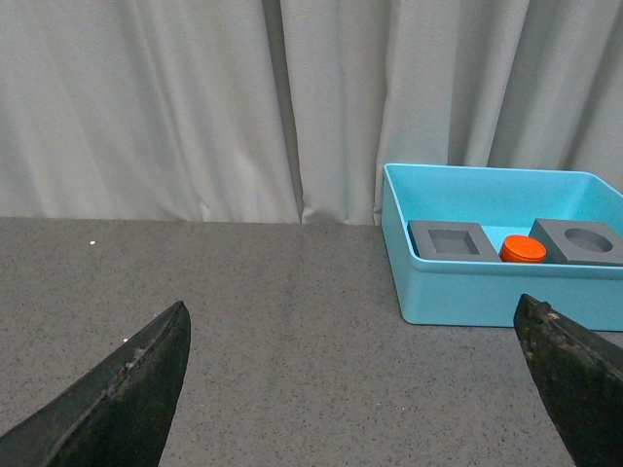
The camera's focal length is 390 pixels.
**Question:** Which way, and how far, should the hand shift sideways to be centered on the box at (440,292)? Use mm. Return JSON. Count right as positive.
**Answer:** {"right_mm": 129}

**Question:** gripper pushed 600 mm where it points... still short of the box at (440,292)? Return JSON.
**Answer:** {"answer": false}

